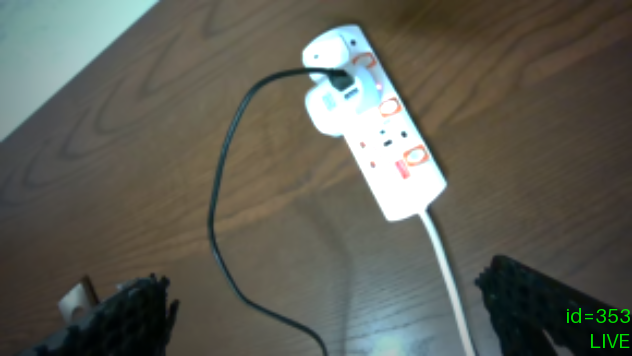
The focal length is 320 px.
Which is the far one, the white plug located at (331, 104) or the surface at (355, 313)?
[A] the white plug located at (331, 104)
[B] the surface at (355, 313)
[B] the surface at (355, 313)
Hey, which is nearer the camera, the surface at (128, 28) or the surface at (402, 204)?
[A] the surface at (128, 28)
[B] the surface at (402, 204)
[B] the surface at (402, 204)
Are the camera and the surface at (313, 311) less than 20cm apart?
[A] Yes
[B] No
[B] No
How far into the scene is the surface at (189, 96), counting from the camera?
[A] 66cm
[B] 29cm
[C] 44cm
[C] 44cm
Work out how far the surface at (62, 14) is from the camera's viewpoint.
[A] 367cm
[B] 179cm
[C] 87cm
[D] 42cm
[D] 42cm
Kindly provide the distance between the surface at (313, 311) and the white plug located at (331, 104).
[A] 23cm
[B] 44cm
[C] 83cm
[A] 23cm
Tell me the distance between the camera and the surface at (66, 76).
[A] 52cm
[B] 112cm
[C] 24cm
[A] 52cm
